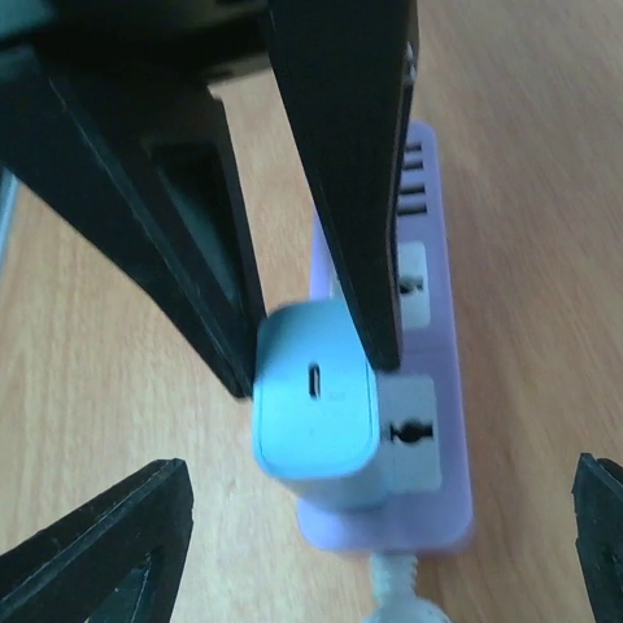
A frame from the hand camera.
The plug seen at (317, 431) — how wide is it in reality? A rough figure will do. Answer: ~27mm.
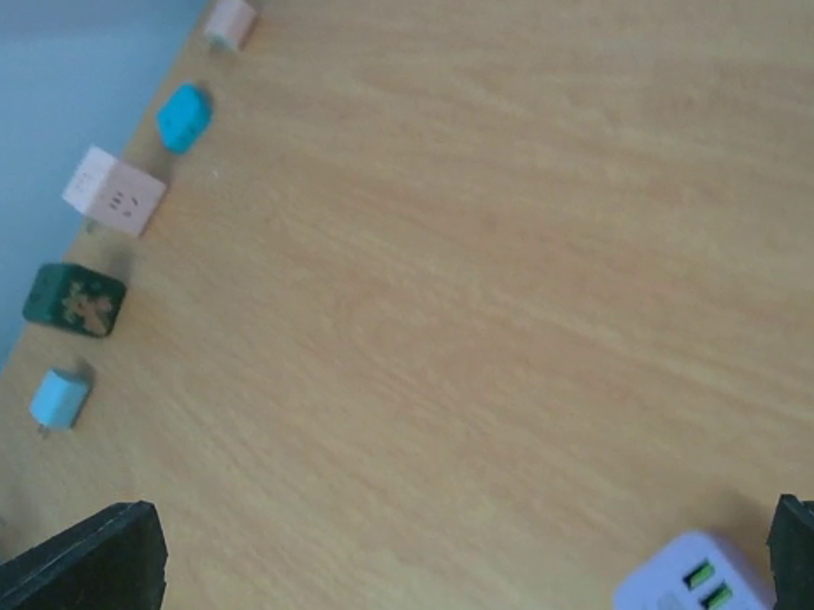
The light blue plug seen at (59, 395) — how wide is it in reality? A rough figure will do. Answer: ~40mm.
